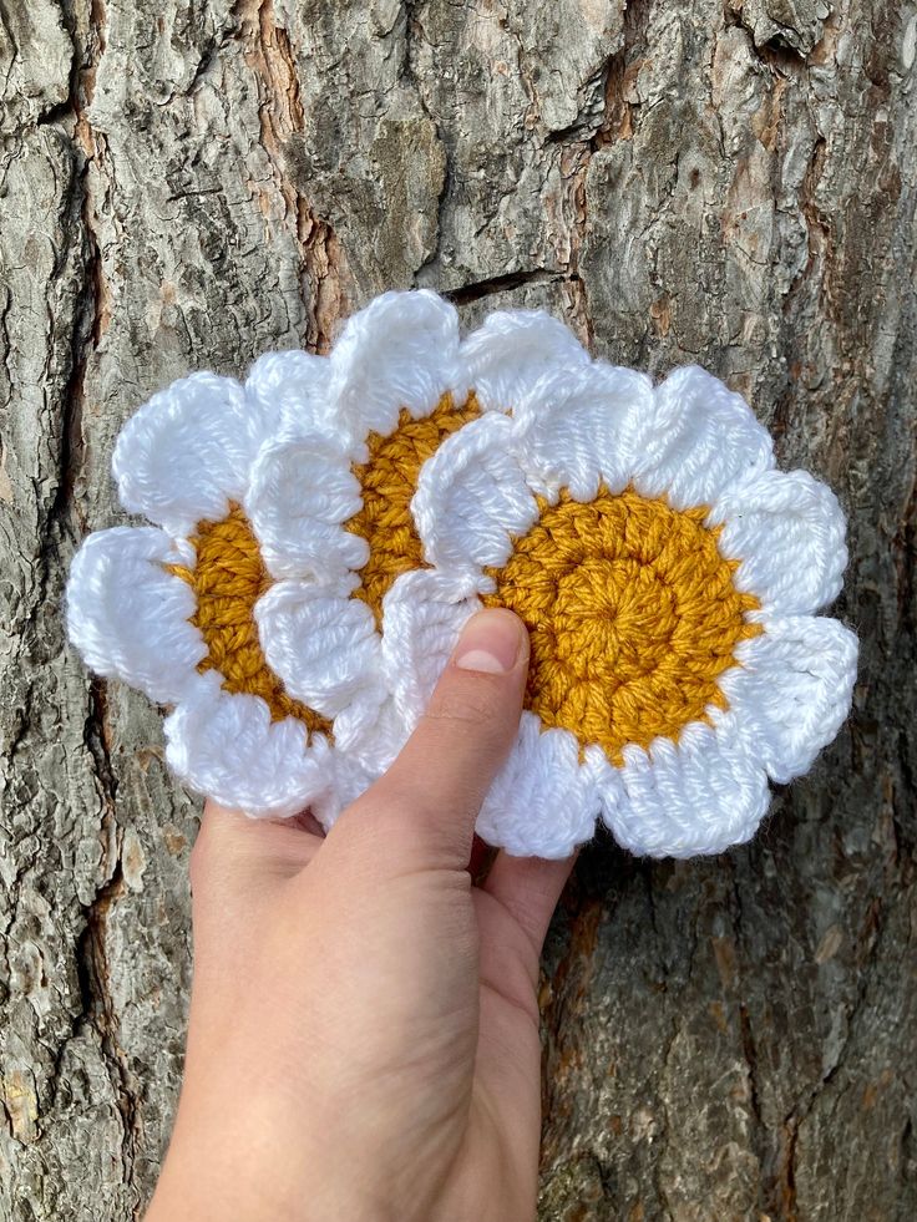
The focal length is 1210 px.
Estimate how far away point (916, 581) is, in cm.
36.2
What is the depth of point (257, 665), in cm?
30.9
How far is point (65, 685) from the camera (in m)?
0.352
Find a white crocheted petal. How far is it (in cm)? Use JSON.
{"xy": [135, 612], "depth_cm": 29.6}
